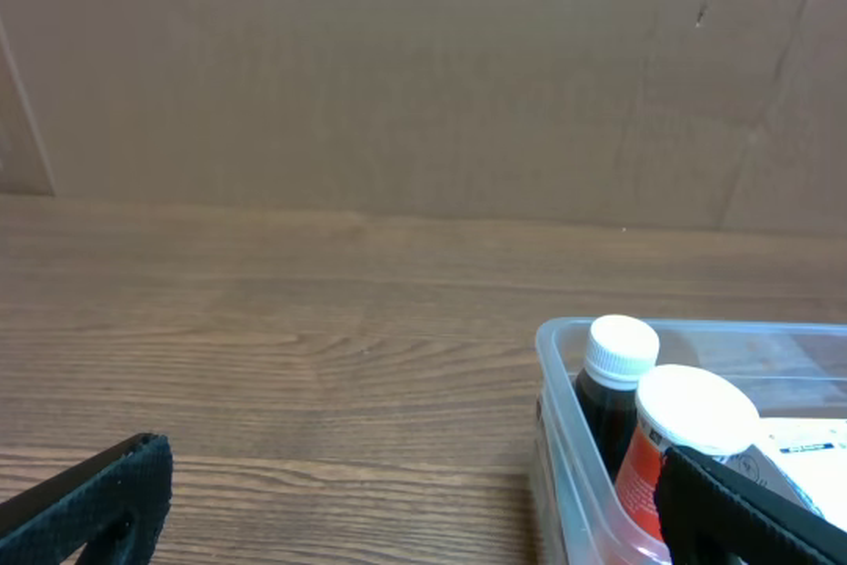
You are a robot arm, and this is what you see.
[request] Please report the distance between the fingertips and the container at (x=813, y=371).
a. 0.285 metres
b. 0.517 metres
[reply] a
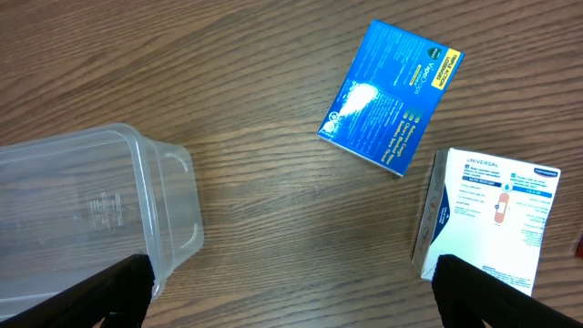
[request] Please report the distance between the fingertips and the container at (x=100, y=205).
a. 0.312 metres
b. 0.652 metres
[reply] a
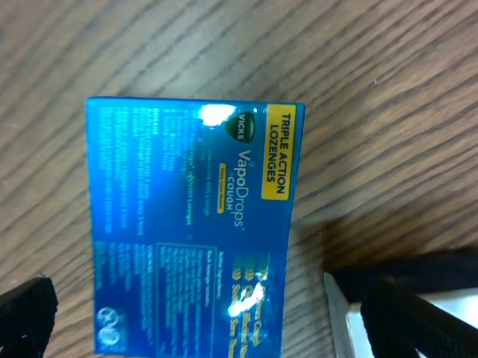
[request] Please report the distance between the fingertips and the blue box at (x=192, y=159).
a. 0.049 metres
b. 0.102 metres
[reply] a
